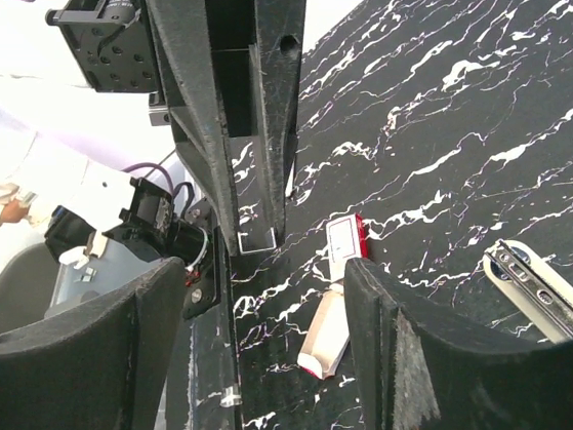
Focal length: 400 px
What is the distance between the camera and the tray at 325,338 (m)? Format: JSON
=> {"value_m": 0.383}
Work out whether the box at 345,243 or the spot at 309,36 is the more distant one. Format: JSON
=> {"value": "spot at 309,36"}
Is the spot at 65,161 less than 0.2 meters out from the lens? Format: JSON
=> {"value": false}
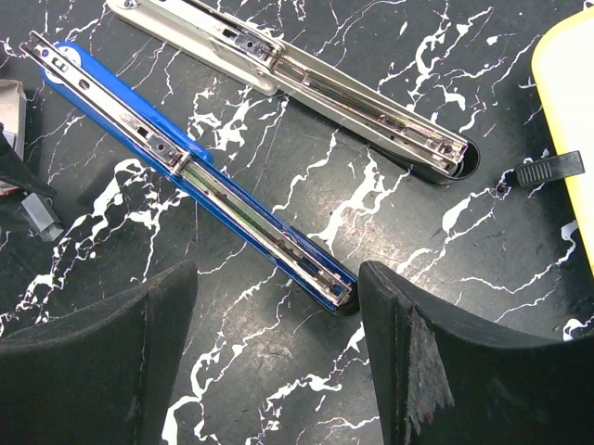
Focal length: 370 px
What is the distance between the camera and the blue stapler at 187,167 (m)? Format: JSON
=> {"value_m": 0.232}
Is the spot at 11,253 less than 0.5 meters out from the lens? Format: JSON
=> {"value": true}
